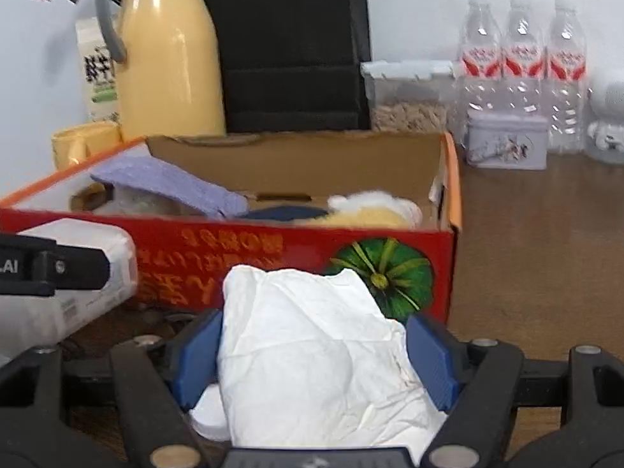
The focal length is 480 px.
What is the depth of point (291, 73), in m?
0.632
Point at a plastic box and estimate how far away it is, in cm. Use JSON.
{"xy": [410, 96], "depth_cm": 57.7}
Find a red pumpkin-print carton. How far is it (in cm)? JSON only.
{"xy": [187, 254], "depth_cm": 26.4}
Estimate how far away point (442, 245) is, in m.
0.226
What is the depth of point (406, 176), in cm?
45.2
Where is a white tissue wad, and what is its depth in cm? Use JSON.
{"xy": [314, 370], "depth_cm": 11.6}
